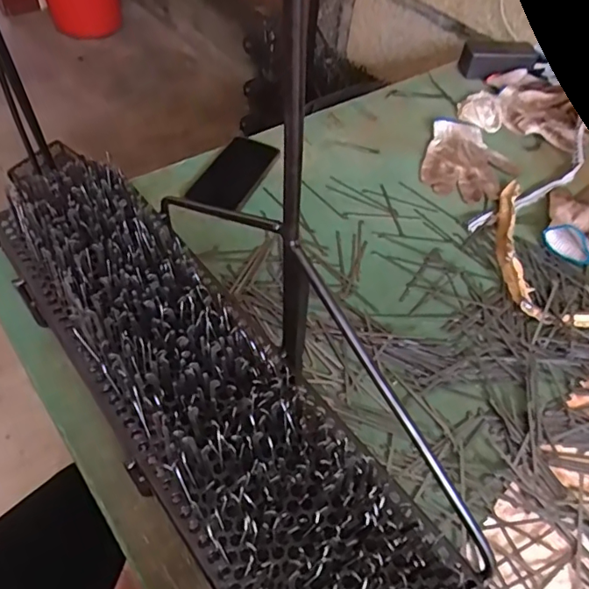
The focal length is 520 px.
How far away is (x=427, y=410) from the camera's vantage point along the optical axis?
1.733 feet

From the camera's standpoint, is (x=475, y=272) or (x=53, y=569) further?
(x=475, y=272)

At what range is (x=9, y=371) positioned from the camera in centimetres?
117.8

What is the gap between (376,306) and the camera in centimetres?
61.5

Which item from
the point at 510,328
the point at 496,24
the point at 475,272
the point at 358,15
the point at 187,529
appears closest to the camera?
the point at 187,529

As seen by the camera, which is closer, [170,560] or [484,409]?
[170,560]

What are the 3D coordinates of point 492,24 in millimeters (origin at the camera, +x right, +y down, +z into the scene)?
(426, -580, 1119)

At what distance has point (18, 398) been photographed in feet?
3.732

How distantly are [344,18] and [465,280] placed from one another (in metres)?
1.123

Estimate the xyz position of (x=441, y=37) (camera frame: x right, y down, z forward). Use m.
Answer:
(0.353, -0.619, 1.252)

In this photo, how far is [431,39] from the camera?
1.268 metres

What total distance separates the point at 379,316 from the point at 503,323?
5.73 inches

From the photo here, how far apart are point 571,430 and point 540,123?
1.901ft

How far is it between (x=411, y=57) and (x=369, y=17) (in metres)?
0.173

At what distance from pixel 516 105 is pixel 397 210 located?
1.194 ft

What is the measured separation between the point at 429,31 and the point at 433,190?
70.9 cm

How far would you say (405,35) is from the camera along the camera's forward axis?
4.339ft

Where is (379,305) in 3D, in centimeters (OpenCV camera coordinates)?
(10.1, 1.3, 61.6)

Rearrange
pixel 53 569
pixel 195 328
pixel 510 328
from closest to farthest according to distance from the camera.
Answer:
1. pixel 195 328
2. pixel 53 569
3. pixel 510 328

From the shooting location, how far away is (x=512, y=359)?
578 millimetres

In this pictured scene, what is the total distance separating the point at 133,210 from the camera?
483 mm

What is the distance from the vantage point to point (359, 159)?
0.807 meters

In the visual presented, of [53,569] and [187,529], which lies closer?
[187,529]
